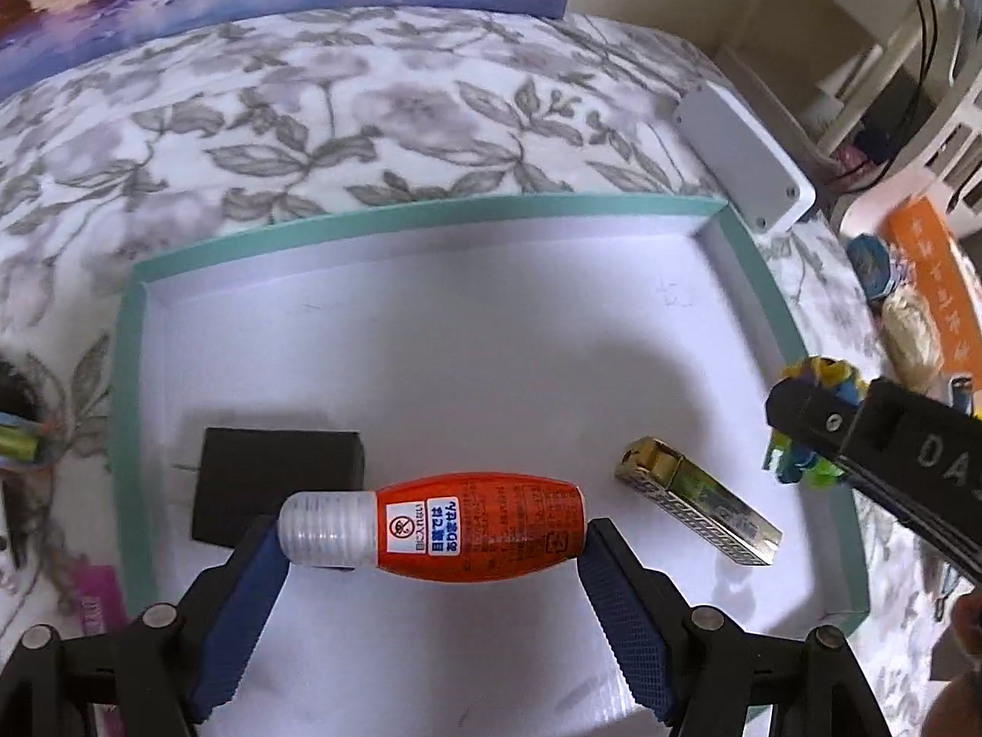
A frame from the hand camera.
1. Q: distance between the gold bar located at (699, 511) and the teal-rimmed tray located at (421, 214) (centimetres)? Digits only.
15.8
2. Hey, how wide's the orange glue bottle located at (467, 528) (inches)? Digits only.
1.0
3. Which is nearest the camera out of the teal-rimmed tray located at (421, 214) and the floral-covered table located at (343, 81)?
teal-rimmed tray
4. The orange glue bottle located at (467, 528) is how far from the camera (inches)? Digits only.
4.1
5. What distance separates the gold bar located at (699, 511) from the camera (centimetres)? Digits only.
15.1
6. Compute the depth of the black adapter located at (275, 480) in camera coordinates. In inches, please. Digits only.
5.2
